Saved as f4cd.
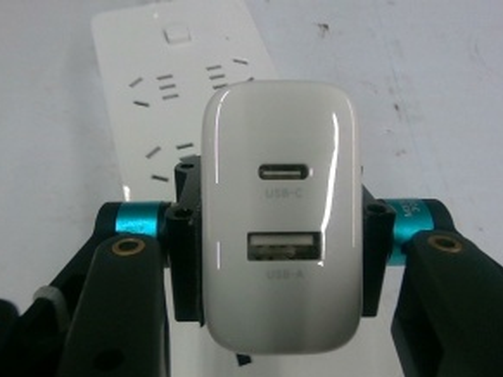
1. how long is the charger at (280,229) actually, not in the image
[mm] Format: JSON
{"value_mm": 57}
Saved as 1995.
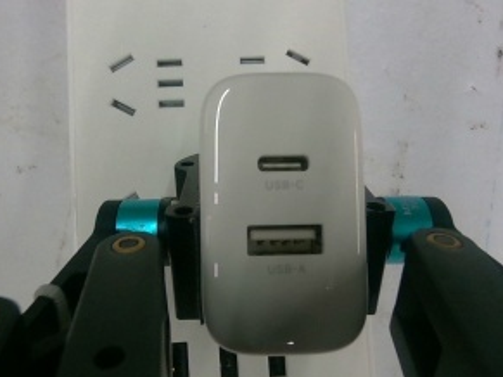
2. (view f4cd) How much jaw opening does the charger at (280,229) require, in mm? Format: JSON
{"value_mm": 33}
